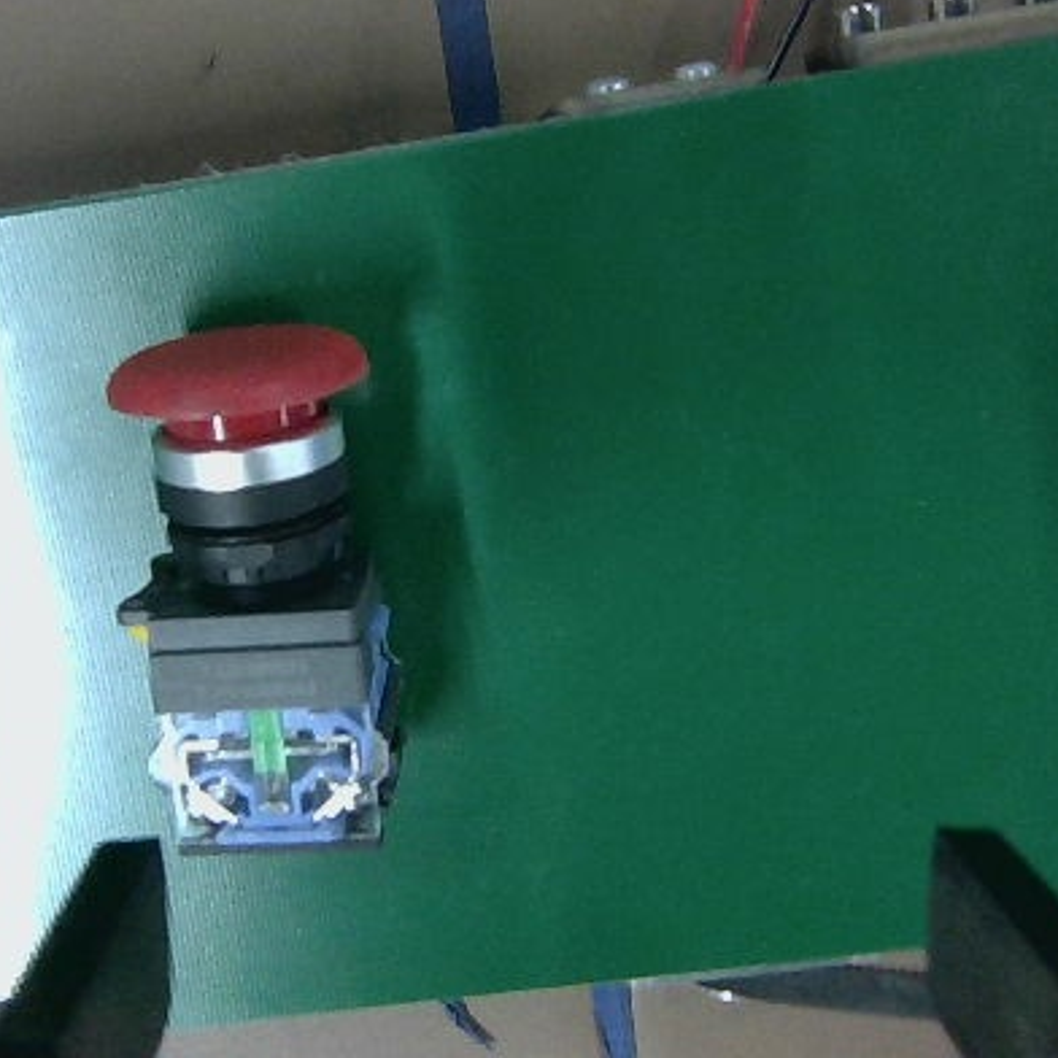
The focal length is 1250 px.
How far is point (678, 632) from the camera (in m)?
0.213
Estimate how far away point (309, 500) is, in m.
0.187
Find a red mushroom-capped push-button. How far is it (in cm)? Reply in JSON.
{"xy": [230, 390], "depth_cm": 18.1}
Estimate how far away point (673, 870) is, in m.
0.220
